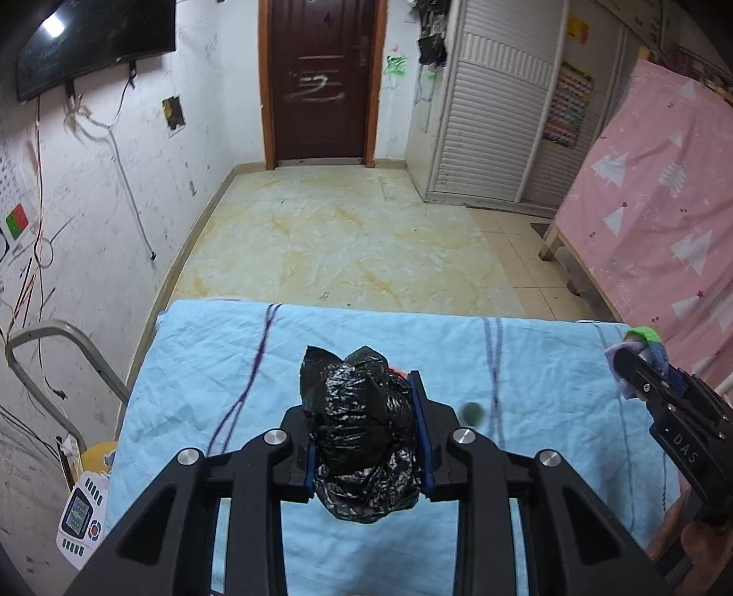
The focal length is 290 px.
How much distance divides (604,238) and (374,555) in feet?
5.23

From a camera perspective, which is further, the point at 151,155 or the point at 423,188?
the point at 423,188

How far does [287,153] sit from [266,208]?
738 millimetres

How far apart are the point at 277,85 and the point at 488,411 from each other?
7.868ft

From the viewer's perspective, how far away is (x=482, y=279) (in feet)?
4.69

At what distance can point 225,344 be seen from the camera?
0.754ft

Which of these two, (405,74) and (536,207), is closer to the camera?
(405,74)

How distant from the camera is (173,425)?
17.5 centimetres

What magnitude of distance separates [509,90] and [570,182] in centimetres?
100.3

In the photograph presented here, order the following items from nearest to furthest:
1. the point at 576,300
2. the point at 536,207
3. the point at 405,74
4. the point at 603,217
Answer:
the point at 603,217, the point at 576,300, the point at 405,74, the point at 536,207

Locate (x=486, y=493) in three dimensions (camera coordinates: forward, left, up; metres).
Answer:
(0.052, -0.028, -0.045)

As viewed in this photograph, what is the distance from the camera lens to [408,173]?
2.21 meters

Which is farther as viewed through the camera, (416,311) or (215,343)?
(416,311)

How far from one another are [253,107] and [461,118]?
152.6 centimetres

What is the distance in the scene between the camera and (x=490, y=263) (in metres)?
1.52

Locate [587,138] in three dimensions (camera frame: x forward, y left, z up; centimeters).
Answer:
(150.4, -170.5, 127.1)

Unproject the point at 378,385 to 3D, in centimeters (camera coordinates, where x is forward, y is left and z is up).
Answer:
(9.1, -0.4, -2.8)

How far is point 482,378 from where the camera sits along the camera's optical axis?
0.743 ft

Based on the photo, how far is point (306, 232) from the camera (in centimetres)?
159.4

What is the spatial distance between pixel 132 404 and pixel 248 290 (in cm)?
116.6

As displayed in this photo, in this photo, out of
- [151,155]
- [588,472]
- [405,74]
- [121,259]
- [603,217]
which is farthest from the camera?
[405,74]

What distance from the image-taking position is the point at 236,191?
1.92 metres

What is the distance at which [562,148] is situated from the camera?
62.73 inches
